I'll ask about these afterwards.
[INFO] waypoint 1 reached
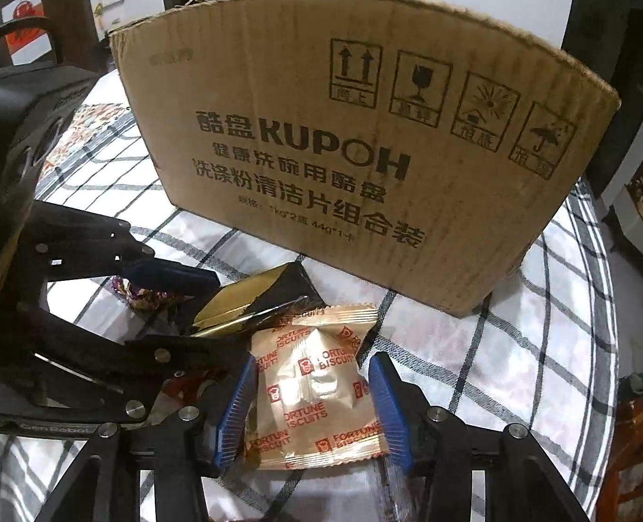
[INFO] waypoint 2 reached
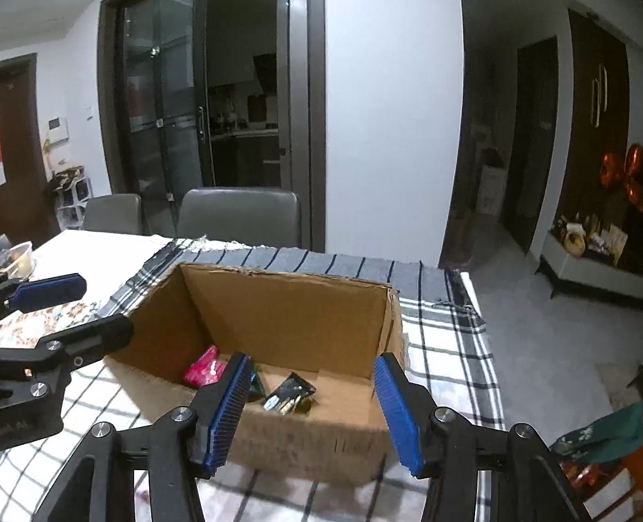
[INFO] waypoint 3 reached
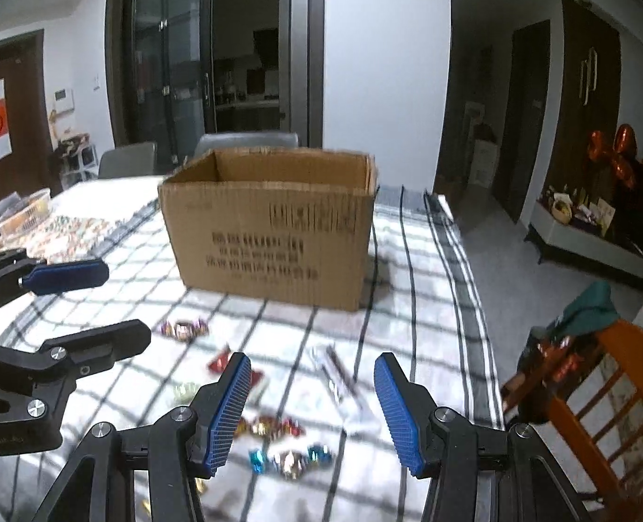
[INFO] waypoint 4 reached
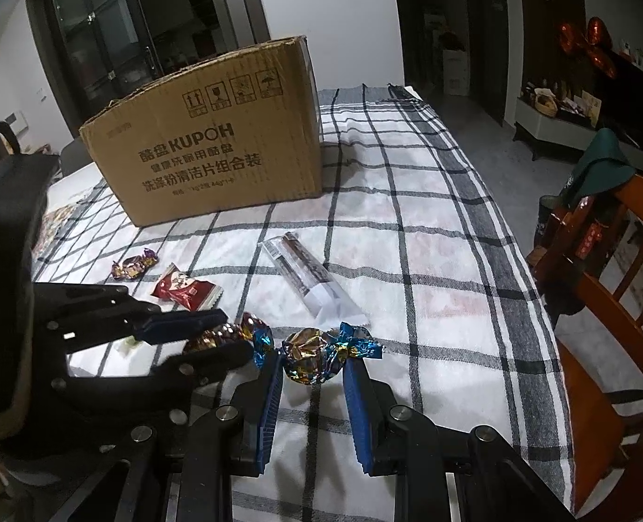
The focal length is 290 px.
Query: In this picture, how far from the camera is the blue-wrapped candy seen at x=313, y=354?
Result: 112 millimeters
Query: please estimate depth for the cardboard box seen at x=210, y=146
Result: 228 millimeters
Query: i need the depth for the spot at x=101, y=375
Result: 170 millimeters
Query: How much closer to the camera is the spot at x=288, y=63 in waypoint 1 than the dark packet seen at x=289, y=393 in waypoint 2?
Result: 203 millimeters
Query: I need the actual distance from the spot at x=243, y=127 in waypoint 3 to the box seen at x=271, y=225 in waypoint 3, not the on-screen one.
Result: 3526 millimeters
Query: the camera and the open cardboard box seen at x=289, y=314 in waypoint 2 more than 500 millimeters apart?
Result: no
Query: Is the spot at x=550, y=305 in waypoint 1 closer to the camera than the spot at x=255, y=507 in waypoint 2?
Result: yes
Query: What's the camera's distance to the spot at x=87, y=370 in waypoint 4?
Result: 174 millimeters
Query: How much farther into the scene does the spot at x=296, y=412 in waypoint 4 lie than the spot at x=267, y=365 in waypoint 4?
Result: 38 millimeters
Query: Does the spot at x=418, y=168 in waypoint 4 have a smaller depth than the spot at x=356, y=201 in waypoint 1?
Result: no
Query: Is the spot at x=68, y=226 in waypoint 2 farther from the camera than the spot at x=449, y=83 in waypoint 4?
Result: no
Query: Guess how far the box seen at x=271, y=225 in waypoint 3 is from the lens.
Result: 277 millimeters
